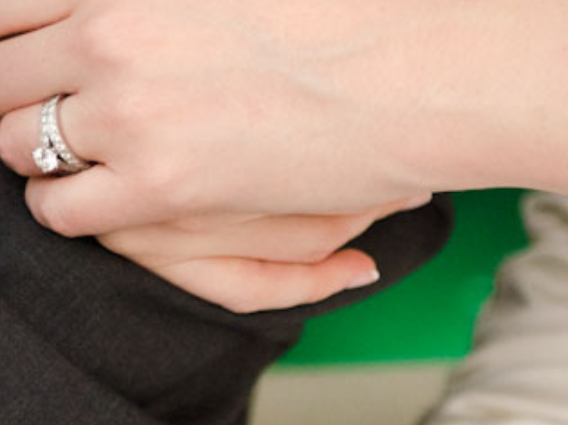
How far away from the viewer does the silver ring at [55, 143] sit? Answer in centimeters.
roughly 44.3 cm
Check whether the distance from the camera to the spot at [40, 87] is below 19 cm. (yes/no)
no
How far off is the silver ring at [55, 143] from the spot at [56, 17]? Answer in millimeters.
roughly 33 mm
